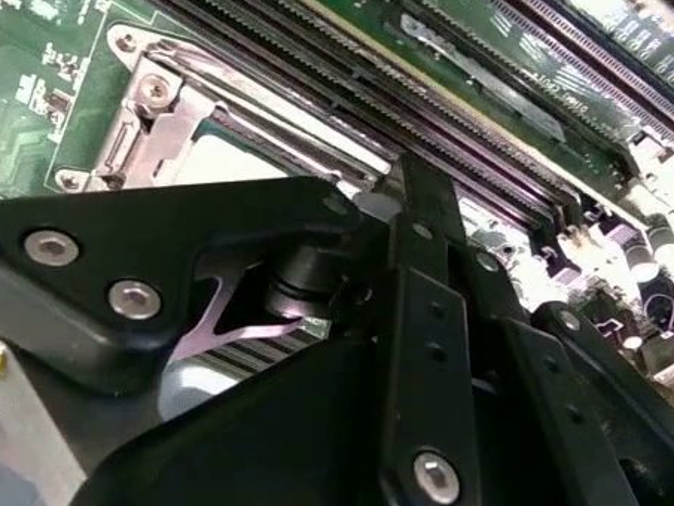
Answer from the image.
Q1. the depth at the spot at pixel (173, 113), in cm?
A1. 16.0cm

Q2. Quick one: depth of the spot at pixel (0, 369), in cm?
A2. 7.9cm

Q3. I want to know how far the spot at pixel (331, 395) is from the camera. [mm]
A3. 80mm

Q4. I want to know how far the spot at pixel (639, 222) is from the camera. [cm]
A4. 13.5cm

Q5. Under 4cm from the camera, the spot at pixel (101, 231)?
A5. no

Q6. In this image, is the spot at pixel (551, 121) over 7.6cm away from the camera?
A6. yes

